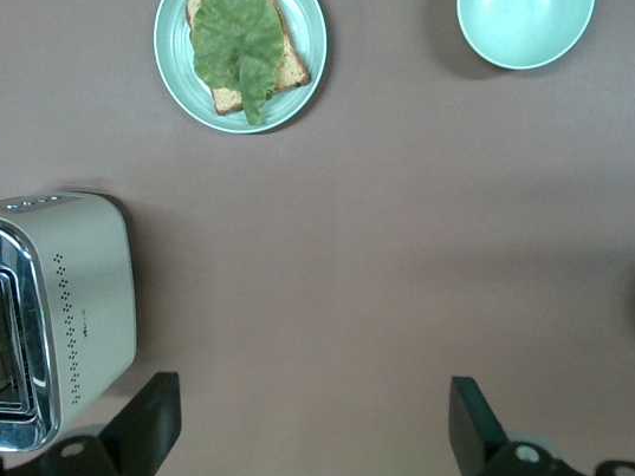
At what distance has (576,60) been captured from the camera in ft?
1.61

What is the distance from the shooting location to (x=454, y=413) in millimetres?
143

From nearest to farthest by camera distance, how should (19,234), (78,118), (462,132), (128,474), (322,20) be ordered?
(128,474), (19,234), (322,20), (462,132), (78,118)

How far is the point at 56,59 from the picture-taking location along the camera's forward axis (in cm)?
57.2

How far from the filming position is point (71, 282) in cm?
48.7

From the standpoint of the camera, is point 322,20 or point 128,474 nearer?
point 128,474

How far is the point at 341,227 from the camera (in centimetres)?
57.1

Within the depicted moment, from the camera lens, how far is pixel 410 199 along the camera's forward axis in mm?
551

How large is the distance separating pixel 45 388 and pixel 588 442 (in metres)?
0.66

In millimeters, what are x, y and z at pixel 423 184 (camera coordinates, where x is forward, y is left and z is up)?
(545, -129, 64)

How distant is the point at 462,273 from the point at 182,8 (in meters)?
0.46

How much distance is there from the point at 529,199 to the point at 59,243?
51.9 centimetres

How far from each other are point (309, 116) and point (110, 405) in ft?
1.64

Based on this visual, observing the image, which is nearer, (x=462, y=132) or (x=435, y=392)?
(x=462, y=132)

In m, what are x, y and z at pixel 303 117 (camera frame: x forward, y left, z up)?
(0.546, 0.016, 0.144)

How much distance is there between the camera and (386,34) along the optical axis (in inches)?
20.18

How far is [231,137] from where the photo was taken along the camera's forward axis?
56.4 cm

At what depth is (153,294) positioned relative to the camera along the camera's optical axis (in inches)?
24.74

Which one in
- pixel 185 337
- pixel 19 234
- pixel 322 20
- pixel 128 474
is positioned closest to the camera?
pixel 128 474

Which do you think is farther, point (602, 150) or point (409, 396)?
point (409, 396)

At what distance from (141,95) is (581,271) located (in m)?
0.58

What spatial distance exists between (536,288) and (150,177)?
0.51 metres

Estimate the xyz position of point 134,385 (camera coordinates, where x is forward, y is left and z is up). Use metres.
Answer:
(0.666, 0.259, -0.209)
